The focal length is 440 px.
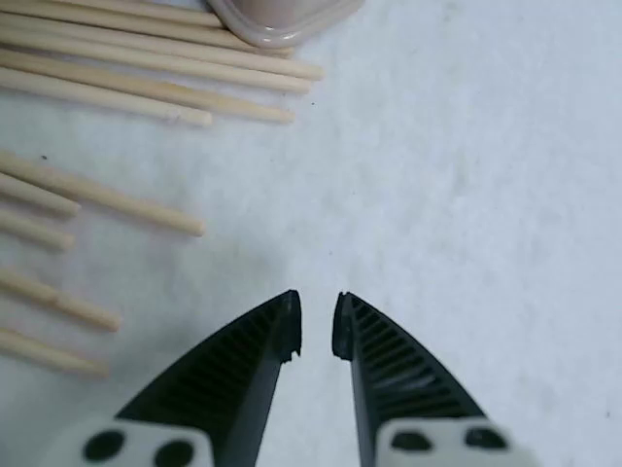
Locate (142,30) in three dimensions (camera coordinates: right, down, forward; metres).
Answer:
(-0.080, -0.091, 0.198)

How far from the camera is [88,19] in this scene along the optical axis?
192 millimetres

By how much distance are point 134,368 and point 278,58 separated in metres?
0.16

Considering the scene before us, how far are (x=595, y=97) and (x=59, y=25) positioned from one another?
31.4cm

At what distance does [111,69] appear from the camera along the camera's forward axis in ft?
0.64

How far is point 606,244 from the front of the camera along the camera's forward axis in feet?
0.91

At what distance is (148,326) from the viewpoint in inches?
7.45

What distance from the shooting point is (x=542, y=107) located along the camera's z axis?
0.28 metres

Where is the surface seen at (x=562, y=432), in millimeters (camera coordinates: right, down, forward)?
(137, 112, 248)

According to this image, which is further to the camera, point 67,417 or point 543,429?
point 543,429

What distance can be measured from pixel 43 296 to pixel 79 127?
0.236 ft

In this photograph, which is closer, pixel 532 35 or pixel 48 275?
pixel 48 275

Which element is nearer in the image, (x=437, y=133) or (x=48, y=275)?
(x=48, y=275)

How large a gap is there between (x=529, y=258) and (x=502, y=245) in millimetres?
20

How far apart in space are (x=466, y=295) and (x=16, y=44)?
0.24 meters

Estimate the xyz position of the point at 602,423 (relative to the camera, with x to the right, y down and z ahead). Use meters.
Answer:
(0.166, 0.112, 0.257)

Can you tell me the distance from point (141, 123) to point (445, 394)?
0.17 meters

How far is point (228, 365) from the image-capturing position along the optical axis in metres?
0.10

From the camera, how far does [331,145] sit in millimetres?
223

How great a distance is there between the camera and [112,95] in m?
0.19

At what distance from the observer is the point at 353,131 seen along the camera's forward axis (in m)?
0.23
